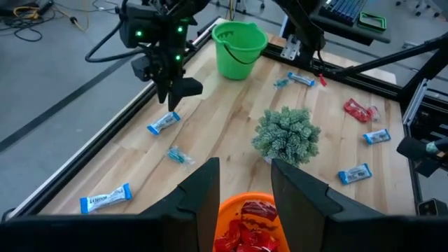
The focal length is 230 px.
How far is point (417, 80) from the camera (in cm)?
71.2
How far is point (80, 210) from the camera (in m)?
0.43
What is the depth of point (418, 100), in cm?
70.2
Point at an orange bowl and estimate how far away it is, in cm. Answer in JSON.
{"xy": [249, 206], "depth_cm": 37.0}
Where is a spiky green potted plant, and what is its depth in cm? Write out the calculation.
Pixel: (285, 141)
Opposite edges: (258, 133), (317, 139)
Apparent size = √((317 - 258)² + (139 - 133)²) = 59 px
True size ≈ 12.8 cm
Depth = focal length × true size / apparent size = 230 × 12.8 / 59 = 49.9 cm
